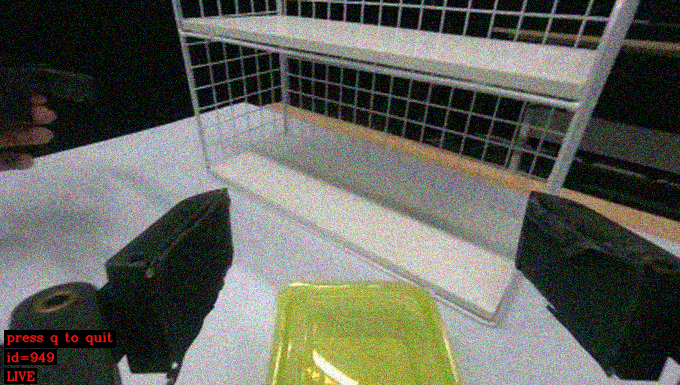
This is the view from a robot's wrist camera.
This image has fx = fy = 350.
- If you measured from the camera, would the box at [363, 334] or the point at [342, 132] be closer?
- the box at [363, 334]
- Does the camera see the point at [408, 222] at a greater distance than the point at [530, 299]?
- yes
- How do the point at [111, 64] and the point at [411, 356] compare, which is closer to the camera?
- the point at [411, 356]
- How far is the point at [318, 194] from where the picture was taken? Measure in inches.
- 16.9 in
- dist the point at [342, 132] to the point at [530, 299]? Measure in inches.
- 15.8 in
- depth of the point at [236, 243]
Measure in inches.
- 14.7 in
